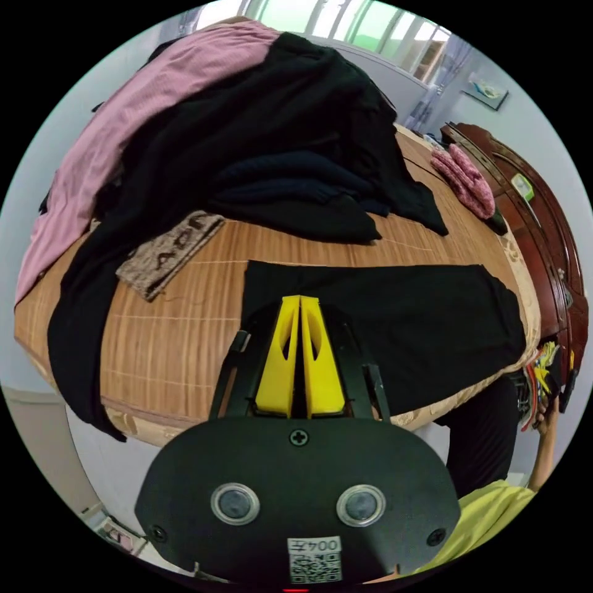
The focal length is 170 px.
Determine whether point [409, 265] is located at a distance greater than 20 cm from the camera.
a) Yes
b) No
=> a
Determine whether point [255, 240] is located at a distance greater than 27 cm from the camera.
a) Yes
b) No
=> b
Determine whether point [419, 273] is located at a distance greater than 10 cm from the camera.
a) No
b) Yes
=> b
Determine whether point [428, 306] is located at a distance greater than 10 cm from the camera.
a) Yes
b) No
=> a
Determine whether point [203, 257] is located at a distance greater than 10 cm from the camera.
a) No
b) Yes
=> b
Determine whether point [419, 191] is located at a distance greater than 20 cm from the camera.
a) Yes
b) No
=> a
